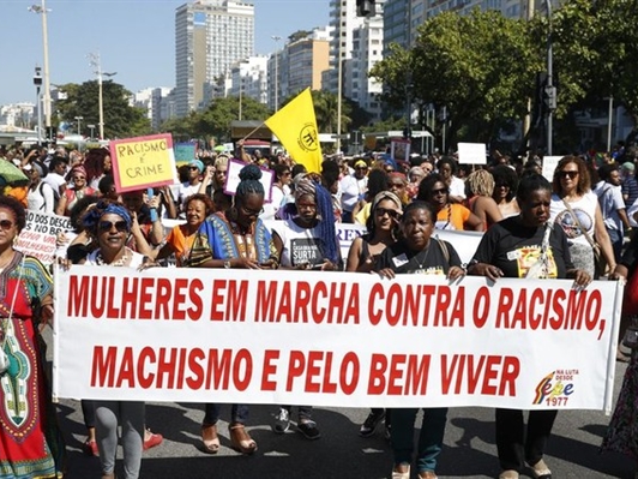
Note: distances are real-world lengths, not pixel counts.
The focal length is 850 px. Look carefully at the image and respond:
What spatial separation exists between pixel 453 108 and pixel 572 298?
40530 mm

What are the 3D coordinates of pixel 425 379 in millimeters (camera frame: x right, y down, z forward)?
(564, 746, 4506)

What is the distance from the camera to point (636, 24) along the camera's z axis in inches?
839

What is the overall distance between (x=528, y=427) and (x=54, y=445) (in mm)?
2609

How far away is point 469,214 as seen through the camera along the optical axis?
7400 millimetres

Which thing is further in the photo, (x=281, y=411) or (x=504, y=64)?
(x=504, y=64)

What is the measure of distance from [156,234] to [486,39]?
36039mm

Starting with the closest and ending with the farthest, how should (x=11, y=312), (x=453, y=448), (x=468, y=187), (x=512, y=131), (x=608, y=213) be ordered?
(x=11, y=312) < (x=453, y=448) < (x=468, y=187) < (x=608, y=213) < (x=512, y=131)

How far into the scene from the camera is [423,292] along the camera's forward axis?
175 inches

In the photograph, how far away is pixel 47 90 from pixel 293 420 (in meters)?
42.4

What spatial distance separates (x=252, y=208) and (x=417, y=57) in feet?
129

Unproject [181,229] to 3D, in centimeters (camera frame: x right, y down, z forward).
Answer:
(-102, -7, 628)

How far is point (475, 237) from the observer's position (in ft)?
23.3

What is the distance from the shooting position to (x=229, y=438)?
5.58 meters

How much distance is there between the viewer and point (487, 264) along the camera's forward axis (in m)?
4.60

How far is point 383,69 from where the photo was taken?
4639 centimetres

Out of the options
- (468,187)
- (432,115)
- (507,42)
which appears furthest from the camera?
(432,115)

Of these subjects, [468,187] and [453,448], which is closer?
[453,448]

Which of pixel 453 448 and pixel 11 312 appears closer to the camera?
pixel 11 312

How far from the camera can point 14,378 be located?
13.4 ft

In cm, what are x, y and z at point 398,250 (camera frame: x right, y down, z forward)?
(43, 6, 461)

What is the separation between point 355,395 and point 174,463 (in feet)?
4.42

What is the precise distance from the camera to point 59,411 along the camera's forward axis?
625 centimetres
